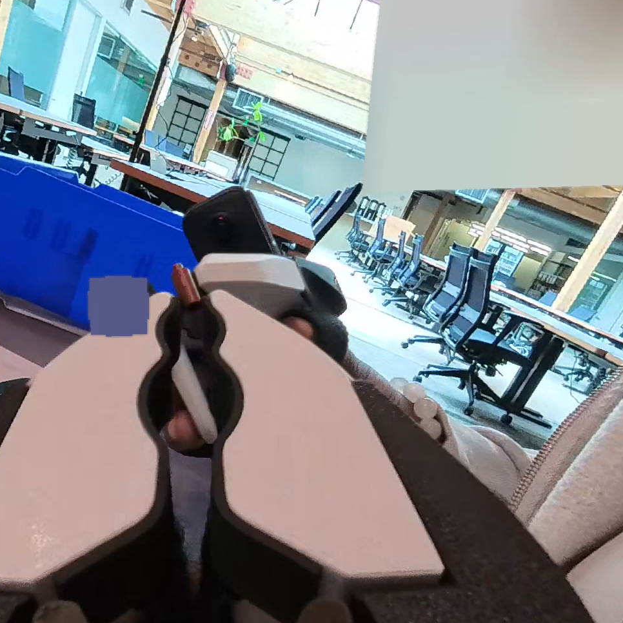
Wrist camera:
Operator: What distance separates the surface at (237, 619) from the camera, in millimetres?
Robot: Its depth is about 185 millimetres.
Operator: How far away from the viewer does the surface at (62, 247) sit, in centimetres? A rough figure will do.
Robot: Roughly 37 centimetres.
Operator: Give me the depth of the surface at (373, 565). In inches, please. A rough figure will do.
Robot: Maybe 3 inches.
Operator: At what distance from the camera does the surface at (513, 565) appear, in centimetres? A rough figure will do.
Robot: Its depth is about 7 centimetres.
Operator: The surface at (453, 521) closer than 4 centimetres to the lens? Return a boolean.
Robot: false
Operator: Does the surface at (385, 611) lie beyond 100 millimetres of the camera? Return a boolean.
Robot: false
